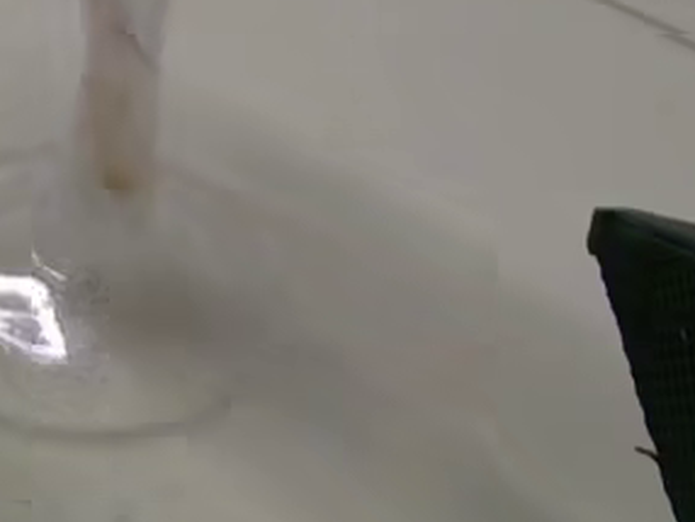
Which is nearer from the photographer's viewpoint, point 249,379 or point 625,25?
point 249,379

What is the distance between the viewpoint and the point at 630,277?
102mm

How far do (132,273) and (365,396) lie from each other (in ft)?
0.154

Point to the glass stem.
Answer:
(122,40)

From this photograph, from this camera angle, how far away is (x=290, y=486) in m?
0.153

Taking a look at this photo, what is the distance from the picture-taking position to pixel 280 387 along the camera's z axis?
16.6cm

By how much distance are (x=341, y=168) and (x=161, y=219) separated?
4.4 centimetres

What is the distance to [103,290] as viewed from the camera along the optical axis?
16.8cm

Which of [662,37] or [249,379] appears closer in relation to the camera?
[249,379]

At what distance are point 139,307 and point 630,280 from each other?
3.66 inches

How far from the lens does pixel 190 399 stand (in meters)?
0.159

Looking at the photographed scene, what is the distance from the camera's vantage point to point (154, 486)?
14.6 cm

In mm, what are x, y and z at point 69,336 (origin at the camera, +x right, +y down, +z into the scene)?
(-47, 13, 160)

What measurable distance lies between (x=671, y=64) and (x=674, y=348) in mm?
216

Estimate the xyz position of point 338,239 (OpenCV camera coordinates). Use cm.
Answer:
(-0.2, -0.5, 19.4)

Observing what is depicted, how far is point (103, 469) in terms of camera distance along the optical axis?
0.145 m

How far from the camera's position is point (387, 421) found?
0.166 m
